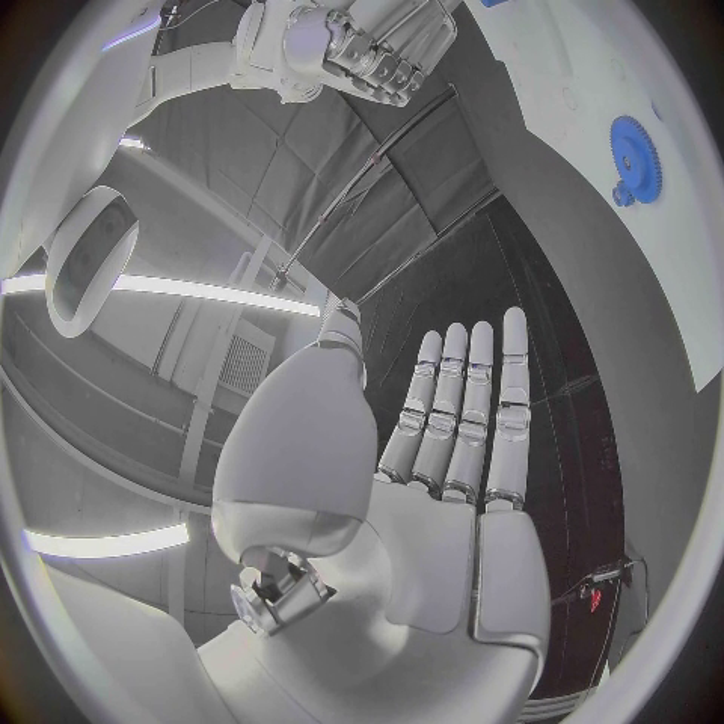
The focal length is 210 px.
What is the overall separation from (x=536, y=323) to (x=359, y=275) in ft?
3.586

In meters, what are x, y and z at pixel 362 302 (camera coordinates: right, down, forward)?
(-0.032, -0.365, 1.508)

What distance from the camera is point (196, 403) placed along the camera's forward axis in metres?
1.429

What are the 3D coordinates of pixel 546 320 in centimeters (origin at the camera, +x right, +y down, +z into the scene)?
(65.8, -12.3, 56.1)

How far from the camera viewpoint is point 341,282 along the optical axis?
1.411 metres

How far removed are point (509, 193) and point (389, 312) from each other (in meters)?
0.885

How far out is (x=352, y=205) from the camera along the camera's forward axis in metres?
1.011

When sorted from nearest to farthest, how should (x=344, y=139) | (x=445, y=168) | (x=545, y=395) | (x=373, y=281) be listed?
(x=545, y=395) → (x=344, y=139) → (x=445, y=168) → (x=373, y=281)

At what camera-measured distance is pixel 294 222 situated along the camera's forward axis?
106.5 centimetres

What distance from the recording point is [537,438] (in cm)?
55.4

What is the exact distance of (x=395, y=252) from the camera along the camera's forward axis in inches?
48.97

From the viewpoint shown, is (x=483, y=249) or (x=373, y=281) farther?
(x=373, y=281)

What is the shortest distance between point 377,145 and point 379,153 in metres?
0.233

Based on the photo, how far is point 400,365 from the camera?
1.125m

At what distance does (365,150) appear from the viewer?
77.7 cm

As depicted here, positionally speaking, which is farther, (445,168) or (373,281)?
(373,281)

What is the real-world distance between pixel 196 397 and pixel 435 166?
2287 mm

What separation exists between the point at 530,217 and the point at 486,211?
0.587 metres

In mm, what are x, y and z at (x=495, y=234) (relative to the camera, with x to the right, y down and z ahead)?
(596, -475, 757)

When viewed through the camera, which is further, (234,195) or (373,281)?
(373,281)

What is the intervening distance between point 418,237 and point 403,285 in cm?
27.3

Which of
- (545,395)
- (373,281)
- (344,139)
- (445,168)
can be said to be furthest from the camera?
(373,281)

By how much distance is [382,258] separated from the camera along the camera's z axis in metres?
1.274
